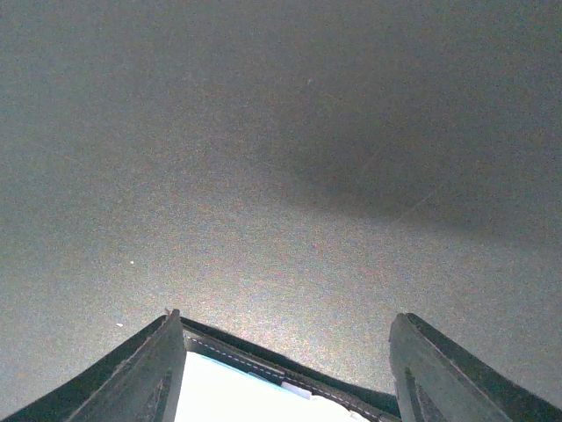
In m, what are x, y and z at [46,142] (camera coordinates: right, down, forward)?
(-0.110, -0.033, 0.162)

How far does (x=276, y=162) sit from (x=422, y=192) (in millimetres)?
60

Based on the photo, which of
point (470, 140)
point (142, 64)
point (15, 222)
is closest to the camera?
point (470, 140)

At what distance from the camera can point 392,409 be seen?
0.478 feet

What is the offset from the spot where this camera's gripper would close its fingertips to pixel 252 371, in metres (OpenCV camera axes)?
(-0.014, 0.038, 0.057)

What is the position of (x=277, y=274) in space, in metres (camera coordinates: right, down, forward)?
(0.000, 0.027, 0.148)

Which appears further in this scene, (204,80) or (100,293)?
(100,293)

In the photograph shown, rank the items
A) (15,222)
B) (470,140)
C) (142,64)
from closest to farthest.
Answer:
(470,140) → (142,64) → (15,222)

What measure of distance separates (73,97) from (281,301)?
13.2 centimetres

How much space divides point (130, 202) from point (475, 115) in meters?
0.148

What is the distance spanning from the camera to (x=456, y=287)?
0.136 metres

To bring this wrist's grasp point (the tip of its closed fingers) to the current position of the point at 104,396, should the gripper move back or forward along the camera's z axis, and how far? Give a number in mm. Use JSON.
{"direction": "back", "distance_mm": 40}

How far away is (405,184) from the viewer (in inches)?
5.31

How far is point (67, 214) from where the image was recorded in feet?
0.537

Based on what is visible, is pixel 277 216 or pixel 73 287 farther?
pixel 73 287

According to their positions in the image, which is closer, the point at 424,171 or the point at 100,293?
the point at 424,171

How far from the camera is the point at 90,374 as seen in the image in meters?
0.060

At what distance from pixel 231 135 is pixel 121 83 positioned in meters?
0.056

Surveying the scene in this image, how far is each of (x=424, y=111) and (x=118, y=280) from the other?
153 mm

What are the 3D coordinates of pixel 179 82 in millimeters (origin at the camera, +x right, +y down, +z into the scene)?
(-42, -56, 147)

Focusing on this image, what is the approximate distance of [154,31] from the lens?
14.6 centimetres

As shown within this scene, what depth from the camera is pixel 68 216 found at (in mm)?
164

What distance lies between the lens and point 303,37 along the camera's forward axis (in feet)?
0.445

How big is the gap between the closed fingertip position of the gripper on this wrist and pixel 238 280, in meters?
0.060

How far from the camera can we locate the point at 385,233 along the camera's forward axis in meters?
0.138

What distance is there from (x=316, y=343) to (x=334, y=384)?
0.066ft

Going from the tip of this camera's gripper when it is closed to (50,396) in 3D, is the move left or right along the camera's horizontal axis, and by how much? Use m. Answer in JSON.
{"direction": "left", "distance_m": 0.039}
